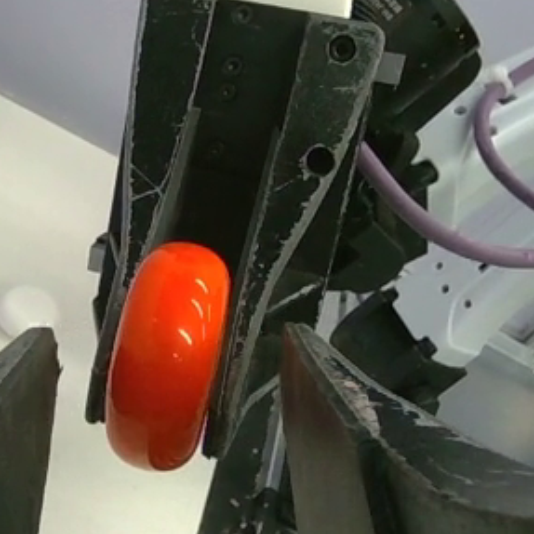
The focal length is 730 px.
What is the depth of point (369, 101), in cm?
20.1
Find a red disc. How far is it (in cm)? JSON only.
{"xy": [175, 307], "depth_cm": 14.3}
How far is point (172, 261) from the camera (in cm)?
15.1
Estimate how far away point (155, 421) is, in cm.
14.1
